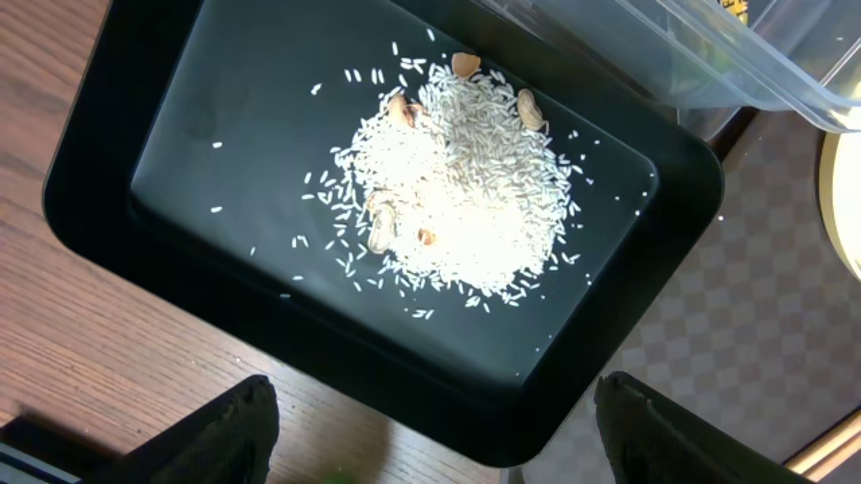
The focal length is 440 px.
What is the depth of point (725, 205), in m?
0.229
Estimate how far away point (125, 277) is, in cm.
20.5
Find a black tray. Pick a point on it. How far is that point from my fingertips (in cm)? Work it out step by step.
Where the fingertips would meet: pixel (429, 397), depth ≈ 9.5 cm
Black tray: pixel (476, 375), depth ≈ 25.5 cm
Forward = object depth - fingertip depth = 25.5 - 9.5 = 16.0 cm
Right of the fingertips ≈ 2.6 cm
Down from the fingertips ≈ 4.4 cm
Distance = sqrt(forward^2 + right^2 + down^2) = sqrt(16.0^2 + 2.6^2 + 4.4^2) = 16.8 cm
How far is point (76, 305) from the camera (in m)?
0.253
